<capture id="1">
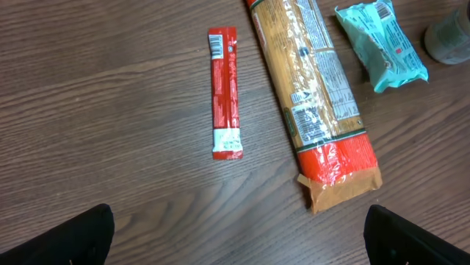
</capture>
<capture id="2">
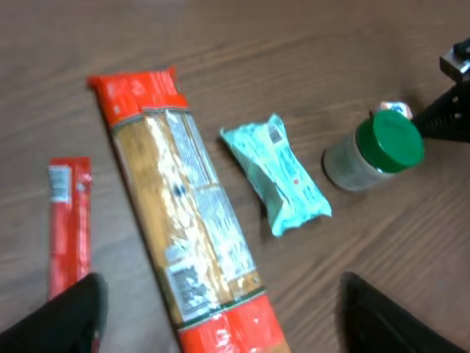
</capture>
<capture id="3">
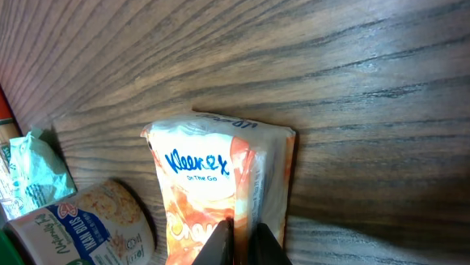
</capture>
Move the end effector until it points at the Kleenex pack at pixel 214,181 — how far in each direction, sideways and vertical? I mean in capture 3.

left 1.1 cm, up 2.0 cm

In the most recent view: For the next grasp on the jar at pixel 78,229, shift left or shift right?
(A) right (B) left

(B)

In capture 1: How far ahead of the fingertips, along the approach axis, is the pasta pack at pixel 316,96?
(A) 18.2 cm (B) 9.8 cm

(A)

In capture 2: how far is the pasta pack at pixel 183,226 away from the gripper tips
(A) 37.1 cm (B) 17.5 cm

(B)

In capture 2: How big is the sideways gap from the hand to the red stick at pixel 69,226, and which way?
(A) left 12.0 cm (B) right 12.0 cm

(A)

